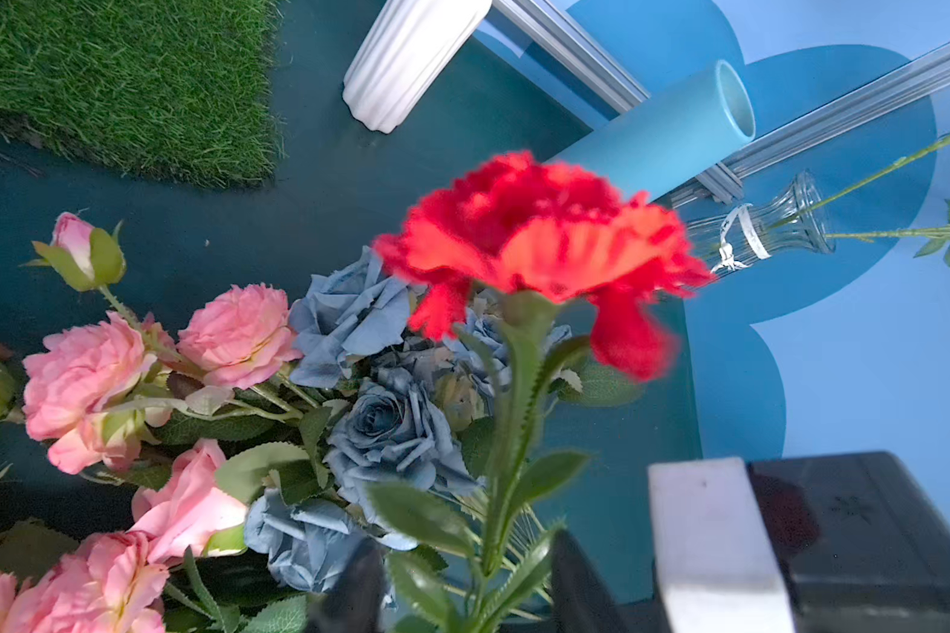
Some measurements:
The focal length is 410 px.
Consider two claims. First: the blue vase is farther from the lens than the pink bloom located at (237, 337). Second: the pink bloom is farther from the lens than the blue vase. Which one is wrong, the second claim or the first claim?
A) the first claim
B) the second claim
B
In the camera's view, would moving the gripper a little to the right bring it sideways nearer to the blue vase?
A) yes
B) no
A
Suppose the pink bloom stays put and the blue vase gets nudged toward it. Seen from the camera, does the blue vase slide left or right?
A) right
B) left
B
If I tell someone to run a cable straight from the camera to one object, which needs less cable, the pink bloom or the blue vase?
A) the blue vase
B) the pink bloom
B
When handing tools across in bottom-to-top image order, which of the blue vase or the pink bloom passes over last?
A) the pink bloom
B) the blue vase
B
